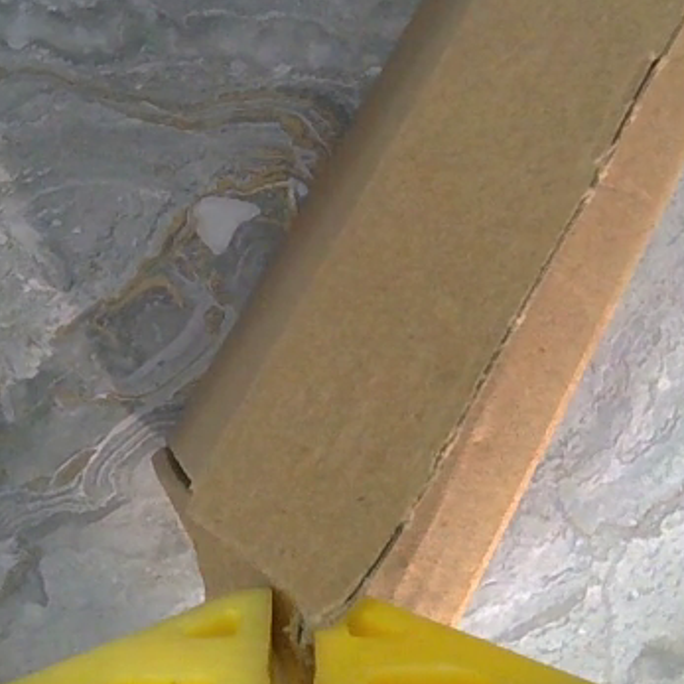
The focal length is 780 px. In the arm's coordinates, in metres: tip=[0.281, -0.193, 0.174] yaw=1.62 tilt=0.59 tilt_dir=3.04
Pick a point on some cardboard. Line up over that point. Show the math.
Cardboard: at (361, 436)
Spot straight below the gripper: (239, 513)
Offset right in the picture ≈ 0.008 m
Offset up in the picture ≈ 0.024 m
Picture right, in the arm's axes = (cos(yaw), sin(yaw)) = (cos(1.62), sin(1.62)) = (-0.049, 0.999)
Picture up, in the arm's axes = (-sin(yaw), cos(yaw)) = (-0.999, -0.049)
Move = offset right × picture right + offset up × picture up = 0.008 × (-0.049, 0.999) + 0.024 × (-0.999, -0.049) = (-0.024, 0.007) m
Target = tip + move = (0.281, -0.193) + (-0.024, 0.007) = (0.257, -0.186) m
Length of the move = √((-0.024)² + 0.007²) = 0.025 m
Lined up before moving (within 0.02 m)? 0.025 ≥ 0.02, so no
